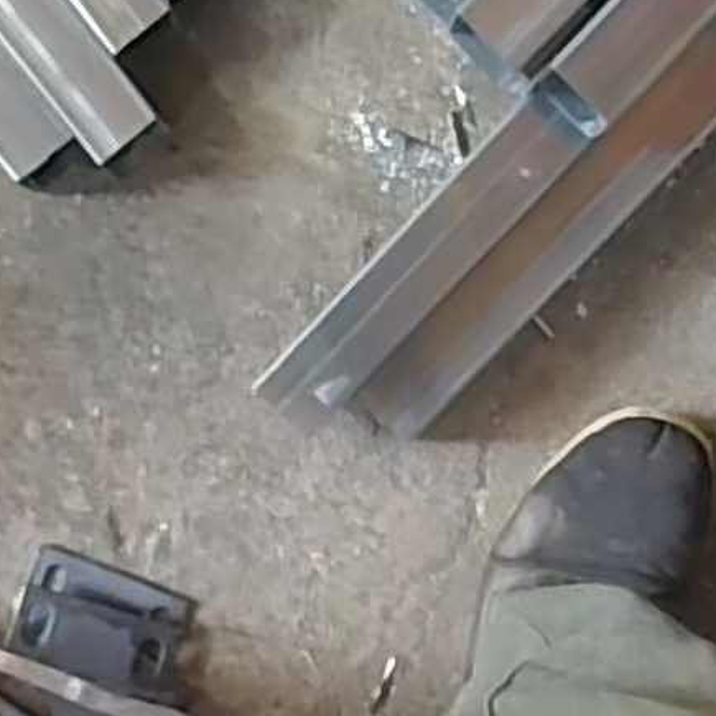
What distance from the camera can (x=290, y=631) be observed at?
65.6cm

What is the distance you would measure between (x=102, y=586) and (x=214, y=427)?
4.33 inches

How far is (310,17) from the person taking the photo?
2.204ft

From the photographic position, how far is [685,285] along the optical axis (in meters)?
0.655

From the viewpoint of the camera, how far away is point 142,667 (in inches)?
25.48

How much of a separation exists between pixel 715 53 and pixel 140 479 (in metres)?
0.378

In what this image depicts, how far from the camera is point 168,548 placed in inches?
26.07

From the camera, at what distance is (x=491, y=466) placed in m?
0.657

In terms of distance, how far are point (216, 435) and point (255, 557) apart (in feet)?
0.237

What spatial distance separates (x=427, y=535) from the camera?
2.156 ft

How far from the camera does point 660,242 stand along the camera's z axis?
0.654 m

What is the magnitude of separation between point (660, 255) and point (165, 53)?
0.292 metres

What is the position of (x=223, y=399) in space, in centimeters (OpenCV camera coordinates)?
(-7.6, 2.4, 66.3)

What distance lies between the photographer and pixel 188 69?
26.24 inches

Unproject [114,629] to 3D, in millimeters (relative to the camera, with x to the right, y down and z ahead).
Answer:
(-136, 152, 648)

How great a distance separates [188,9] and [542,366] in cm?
27.4

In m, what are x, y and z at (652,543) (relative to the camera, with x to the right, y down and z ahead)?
(0.151, 0.096, 0.596)

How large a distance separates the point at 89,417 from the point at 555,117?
29.9cm
